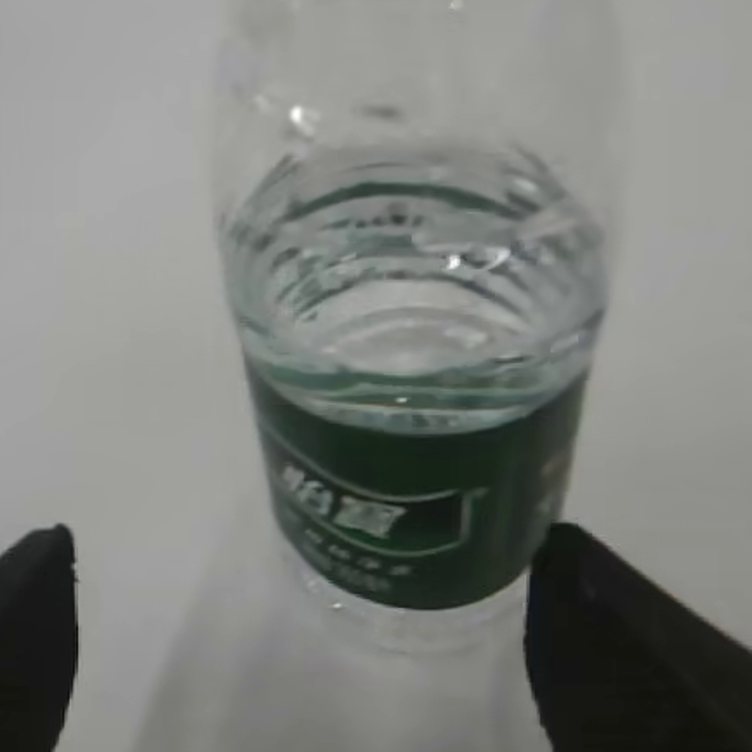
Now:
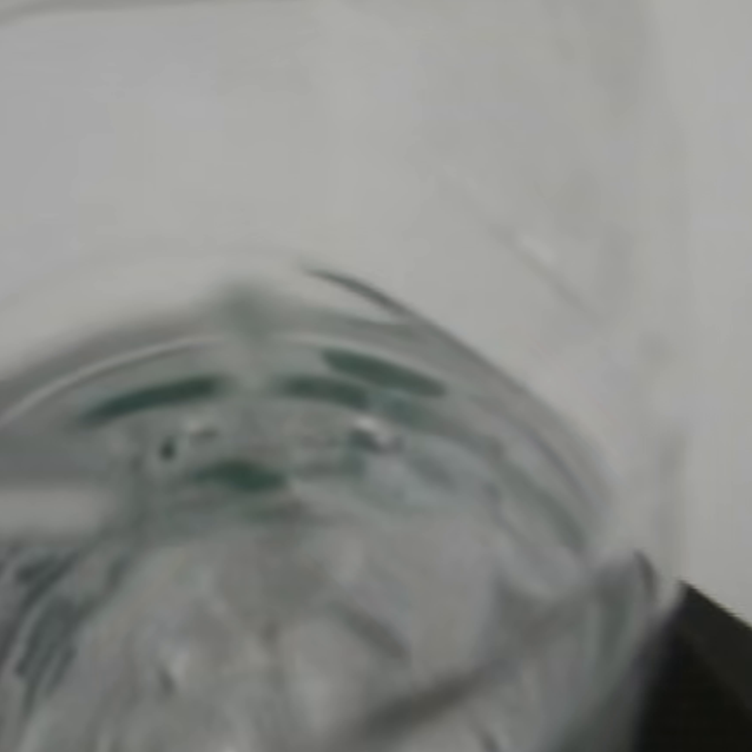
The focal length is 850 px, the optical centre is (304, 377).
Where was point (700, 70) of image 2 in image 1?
out of view
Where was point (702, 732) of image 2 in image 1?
on the gripper
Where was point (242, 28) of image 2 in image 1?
out of view
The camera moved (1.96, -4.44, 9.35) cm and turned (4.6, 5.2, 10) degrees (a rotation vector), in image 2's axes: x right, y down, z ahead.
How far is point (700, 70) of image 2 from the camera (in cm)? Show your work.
Same point in image 1: out of view, so can't triangulate
Estimated depth ~ 27.7 cm
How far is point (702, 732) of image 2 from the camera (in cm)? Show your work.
Same point in image 1: it moves with the camera, so can't triangulate
Estimated depth ~ 8.1 cm
